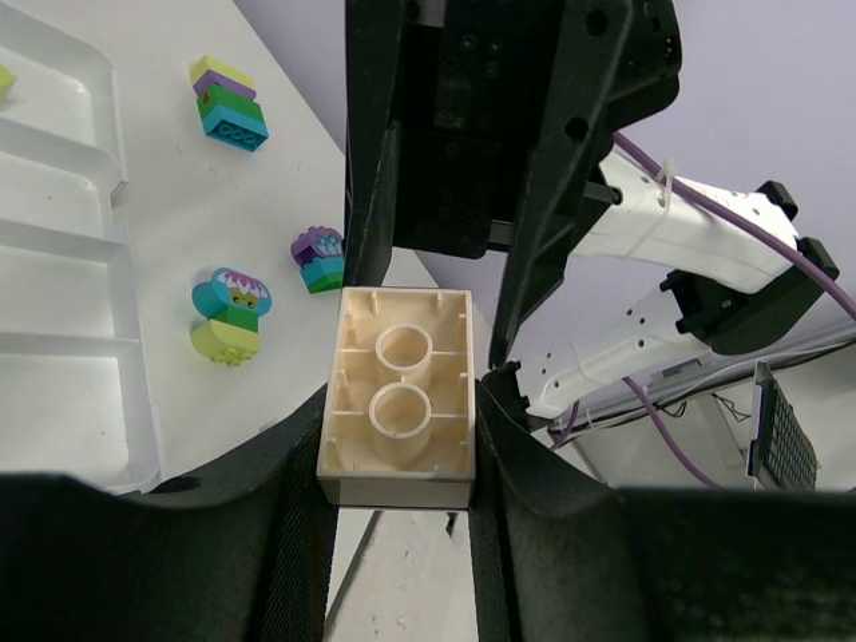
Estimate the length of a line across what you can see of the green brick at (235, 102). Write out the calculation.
Physical size ≈ 6.5 cm
Edges: (197, 101), (257, 103)
Size in pixels = √((257 - 197)² + (103 - 101)²) = 60 px
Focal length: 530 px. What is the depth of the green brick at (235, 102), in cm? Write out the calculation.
Depth = focal length · physical size / size in pixels = 530 · 6.5 / 60 = 57.4 cm
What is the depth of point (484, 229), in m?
0.21
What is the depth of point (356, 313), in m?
0.13
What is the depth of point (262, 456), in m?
0.09
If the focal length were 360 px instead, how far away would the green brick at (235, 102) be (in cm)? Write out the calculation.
Depth = focal length · physical size / size in pixels = 360 · 6.5 / 60 = 39.0 cm
